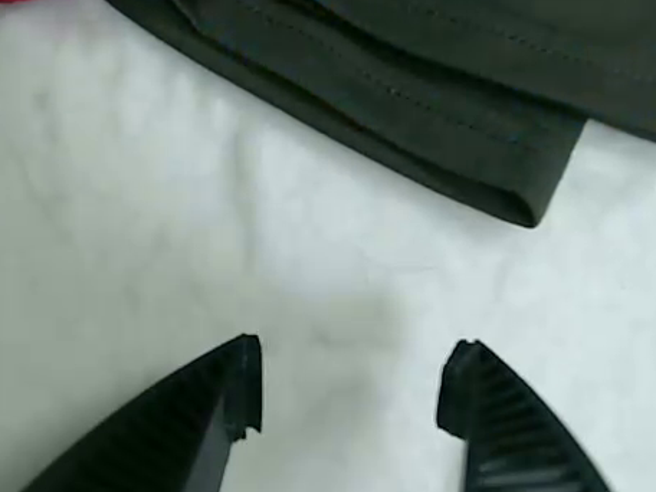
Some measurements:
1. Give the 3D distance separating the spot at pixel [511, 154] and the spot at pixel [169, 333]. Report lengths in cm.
8.7 centimetres
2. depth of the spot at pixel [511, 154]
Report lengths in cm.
15.0 centimetres
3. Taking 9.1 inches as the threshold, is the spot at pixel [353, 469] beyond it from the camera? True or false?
false
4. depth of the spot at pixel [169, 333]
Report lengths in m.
0.144 metres
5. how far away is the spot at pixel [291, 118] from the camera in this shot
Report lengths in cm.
15.8 centimetres
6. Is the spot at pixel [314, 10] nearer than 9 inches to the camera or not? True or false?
true
